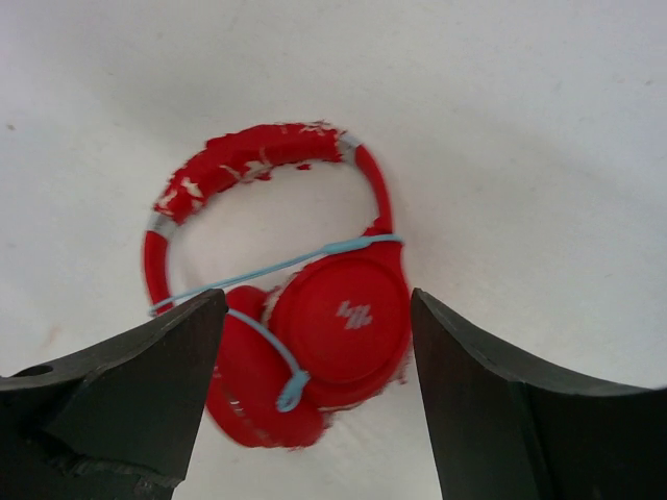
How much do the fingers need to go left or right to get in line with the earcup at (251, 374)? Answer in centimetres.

left 3.3

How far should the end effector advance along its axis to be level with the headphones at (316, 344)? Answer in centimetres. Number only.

1.1

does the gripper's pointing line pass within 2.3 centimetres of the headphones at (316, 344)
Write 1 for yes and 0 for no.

0

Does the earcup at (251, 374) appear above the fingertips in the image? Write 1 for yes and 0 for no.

0

